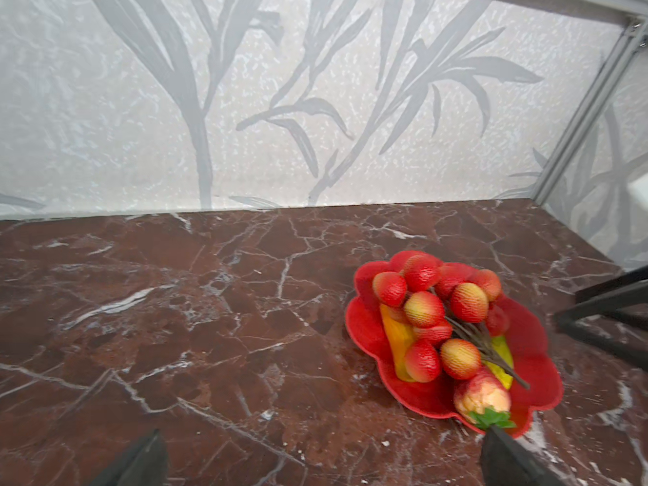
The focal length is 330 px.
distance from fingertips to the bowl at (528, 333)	42.2 cm
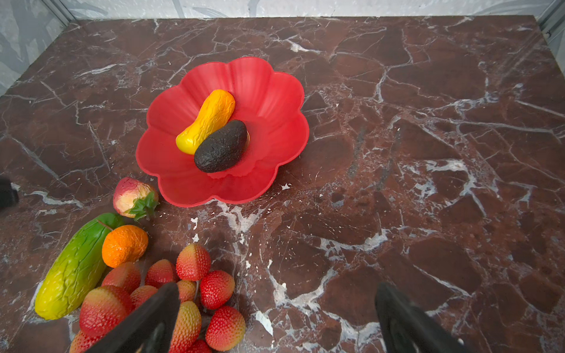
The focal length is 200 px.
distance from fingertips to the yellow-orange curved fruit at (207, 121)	27.1 cm
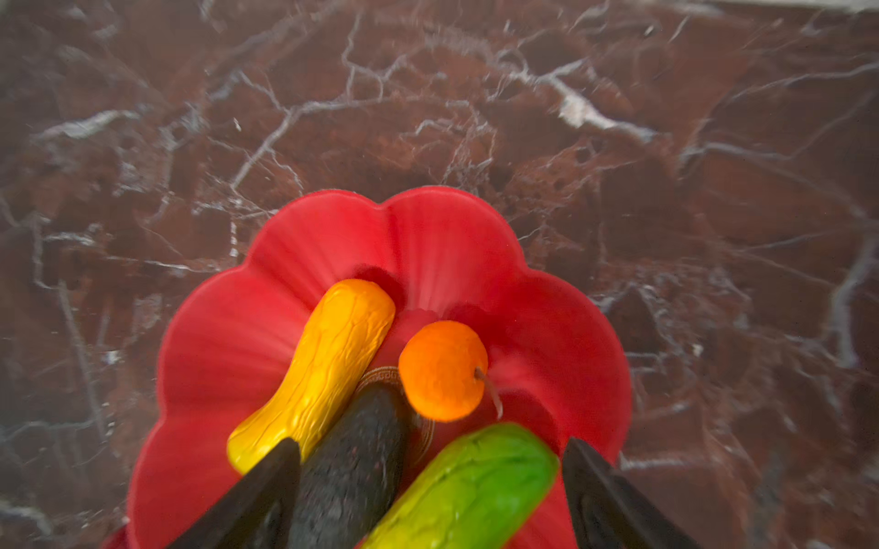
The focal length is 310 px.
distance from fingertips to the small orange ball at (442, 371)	6.4 cm
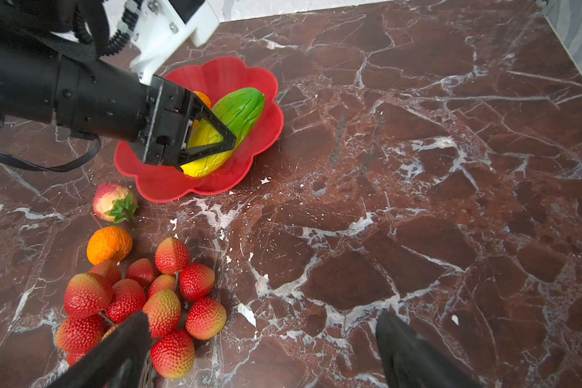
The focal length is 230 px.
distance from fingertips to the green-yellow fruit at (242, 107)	21.8 cm
